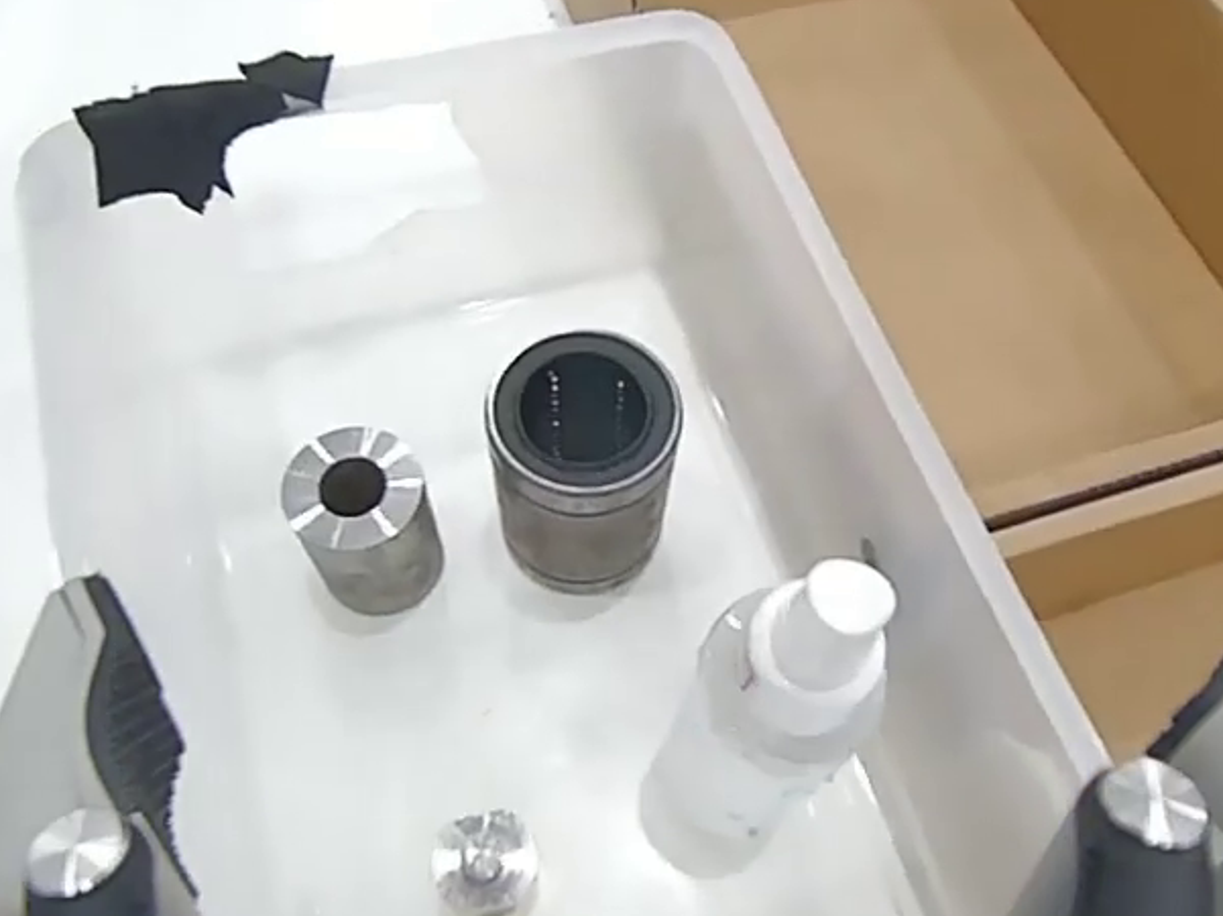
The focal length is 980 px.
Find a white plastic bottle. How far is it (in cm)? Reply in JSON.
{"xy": [786, 678], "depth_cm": 17.9}
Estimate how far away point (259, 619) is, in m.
0.296
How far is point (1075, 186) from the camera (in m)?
0.392
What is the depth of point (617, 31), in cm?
27.7
